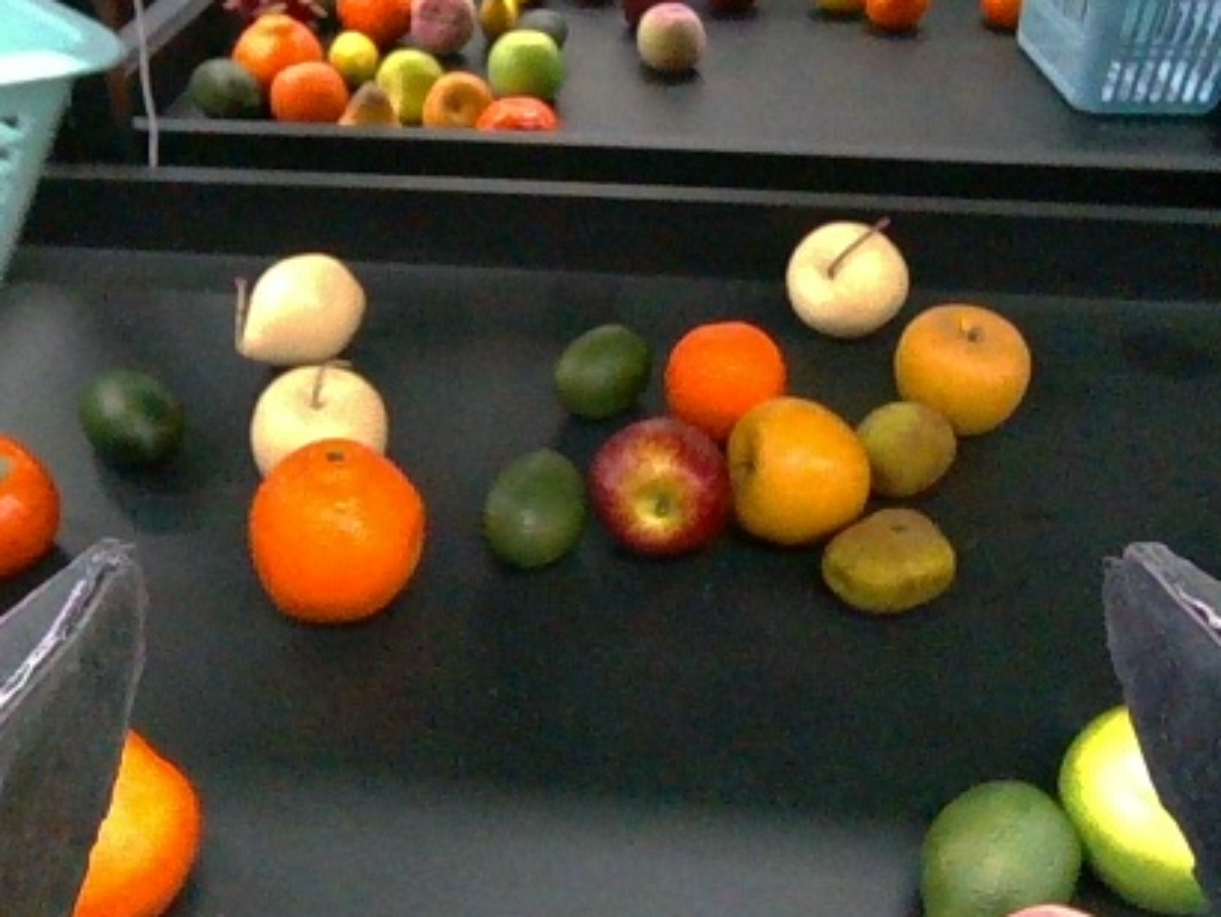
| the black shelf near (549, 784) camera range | 56.2 centimeters |
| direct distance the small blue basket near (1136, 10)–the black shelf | 106.2 centimeters |
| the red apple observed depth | 66.3 centimeters |
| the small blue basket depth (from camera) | 122.4 centimeters |
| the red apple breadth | 7.8 centimeters |
